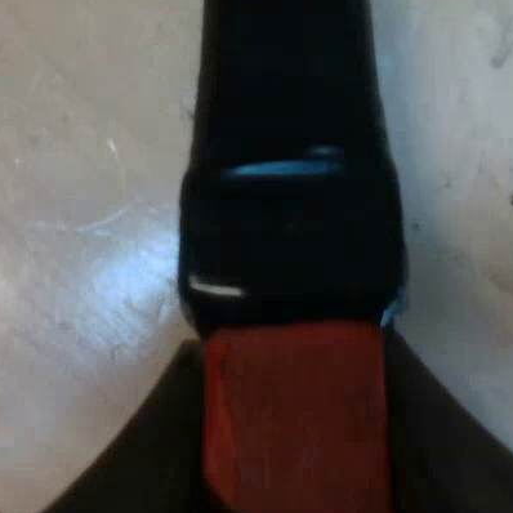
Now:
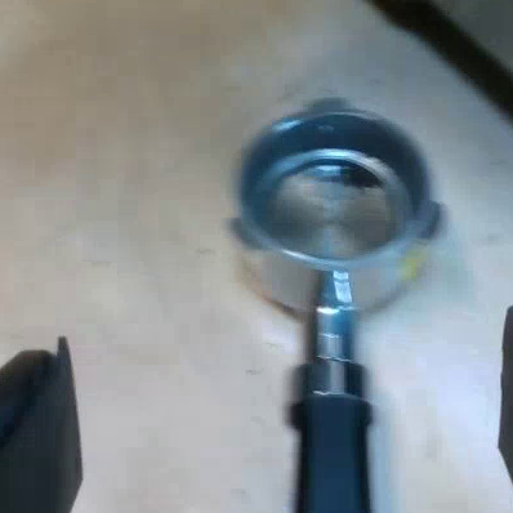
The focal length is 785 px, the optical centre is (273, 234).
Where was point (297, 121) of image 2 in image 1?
out of view
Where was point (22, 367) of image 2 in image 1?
on the gripper
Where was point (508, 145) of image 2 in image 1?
out of view
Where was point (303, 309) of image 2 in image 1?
out of view
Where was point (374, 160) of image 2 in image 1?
out of view
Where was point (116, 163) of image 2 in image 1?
out of view
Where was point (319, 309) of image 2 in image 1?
out of view
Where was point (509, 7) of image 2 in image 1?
out of view
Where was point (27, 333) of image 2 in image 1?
out of view
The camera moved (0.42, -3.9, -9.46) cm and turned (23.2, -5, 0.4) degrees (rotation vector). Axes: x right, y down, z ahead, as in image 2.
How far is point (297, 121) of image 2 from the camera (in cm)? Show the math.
Same point in image 1: out of view, so can't triangulate
Depth ≈ 24.7 cm
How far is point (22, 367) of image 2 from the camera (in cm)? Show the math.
Same point in image 1: it moves with the camera, so can't triangulate
Depth ≈ 9.5 cm
